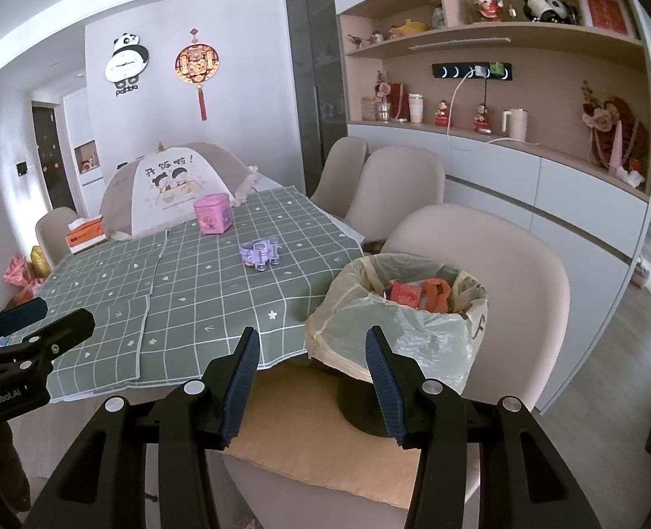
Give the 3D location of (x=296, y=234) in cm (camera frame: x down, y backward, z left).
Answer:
(-7.0, -64.3, 6.7)

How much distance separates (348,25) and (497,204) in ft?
4.573

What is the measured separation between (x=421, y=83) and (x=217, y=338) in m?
1.639

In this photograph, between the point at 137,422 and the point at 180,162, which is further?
the point at 180,162

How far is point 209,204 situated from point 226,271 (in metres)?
0.214

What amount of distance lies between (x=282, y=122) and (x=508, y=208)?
2048 mm

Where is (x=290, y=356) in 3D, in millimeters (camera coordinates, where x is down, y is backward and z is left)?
(157, -457, 59)

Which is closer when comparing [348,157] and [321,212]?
[321,212]

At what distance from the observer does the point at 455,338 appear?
0.302 meters

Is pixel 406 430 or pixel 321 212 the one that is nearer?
pixel 406 430

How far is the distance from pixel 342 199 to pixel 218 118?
1427 millimetres

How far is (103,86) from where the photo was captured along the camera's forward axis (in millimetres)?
1340

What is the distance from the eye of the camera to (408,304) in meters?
0.359

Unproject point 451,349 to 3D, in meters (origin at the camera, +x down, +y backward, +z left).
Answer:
(0.102, -0.305, -0.154)

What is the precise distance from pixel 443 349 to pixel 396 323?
7.0 cm

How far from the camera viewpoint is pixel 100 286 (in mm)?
497

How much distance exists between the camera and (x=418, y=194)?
1.042 metres

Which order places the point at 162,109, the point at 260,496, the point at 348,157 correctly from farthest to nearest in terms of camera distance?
the point at 162,109 > the point at 348,157 > the point at 260,496

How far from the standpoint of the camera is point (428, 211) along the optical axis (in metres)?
0.484

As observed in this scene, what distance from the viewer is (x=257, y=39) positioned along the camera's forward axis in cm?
175.9

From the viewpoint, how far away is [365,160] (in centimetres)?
127.0

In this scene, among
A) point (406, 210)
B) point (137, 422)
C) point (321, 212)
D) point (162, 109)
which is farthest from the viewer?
point (162, 109)

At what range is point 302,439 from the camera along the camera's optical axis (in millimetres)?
433
